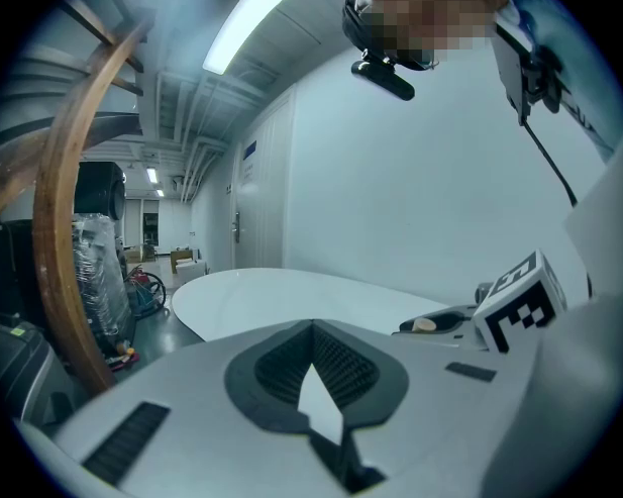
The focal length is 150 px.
[request] please estimate depth for the surface at column 326, row 278
[A] 0.645 meters [B] 1.216 meters [C] 0.342 meters
[reply] [A] 0.645 meters
[request] From where this photo was taken, how far away is the surface at column 220, row 204?
[A] 0.683 meters [B] 1.139 meters [C] 3.167 meters [D] 1.899 meters
[reply] [D] 1.899 meters
[request] From where this photo was taken, how far away is the surface at column 199, row 268?
[A] 2.832 meters [B] 5.672 meters [C] 1.414 meters [D] 11.359 meters
[reply] [A] 2.832 meters
[request] what is distance of the surface at column 348, row 208 to the camera
[A] 0.637 meters [B] 1.328 meters
[reply] [A] 0.637 meters
[request] What distance is the surface at column 242, row 209 from the camera at?
[A] 1.387 meters [B] 0.366 meters [C] 0.571 meters [D] 0.890 meters
[reply] [A] 1.387 meters
